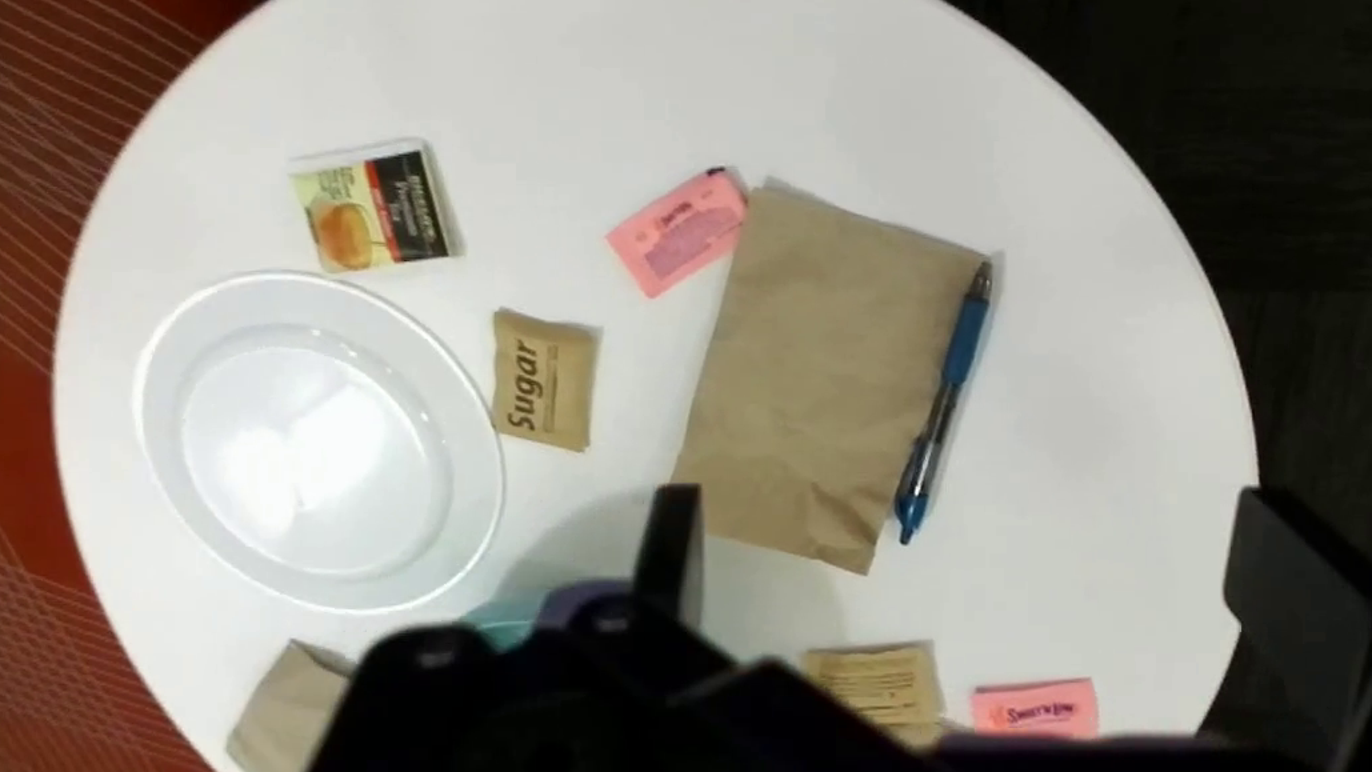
Would panning the wrist camera slightly left bring the white plate @ (319, 439) nearer the image centre?

yes

Which would you need a bigger bag to carry, the pink packet @ (674, 236) or the white plate @ (319, 439)?

the white plate

Would it be a mistake to say the pink packet @ (674, 236) is smaller than the brown napkin @ (846, 286)?

no

